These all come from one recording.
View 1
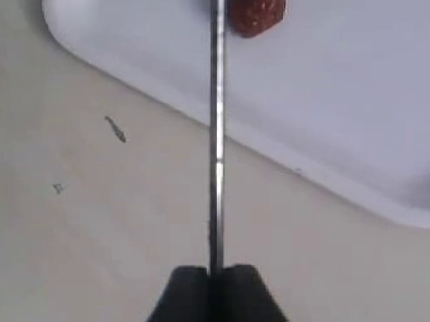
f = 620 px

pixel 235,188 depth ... 230 millimeters
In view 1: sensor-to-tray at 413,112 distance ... 225 millimeters
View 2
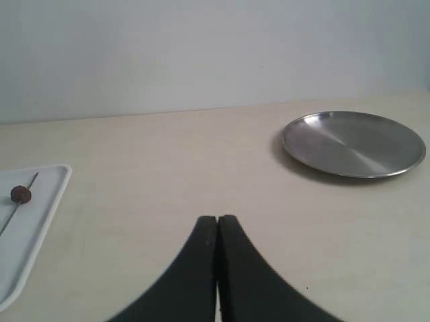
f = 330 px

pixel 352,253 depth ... 350 millimeters
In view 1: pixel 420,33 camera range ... 232 millimeters
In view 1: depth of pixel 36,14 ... 265 millimeters
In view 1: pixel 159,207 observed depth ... 234 millimeters
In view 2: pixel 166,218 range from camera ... 407 millimeters
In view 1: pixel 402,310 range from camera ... 211 millimeters
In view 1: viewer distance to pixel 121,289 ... 229 millimeters
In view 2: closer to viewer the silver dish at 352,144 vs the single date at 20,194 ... The single date
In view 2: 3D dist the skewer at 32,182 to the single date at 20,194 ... 48 millimeters
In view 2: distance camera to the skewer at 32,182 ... 482 millimeters
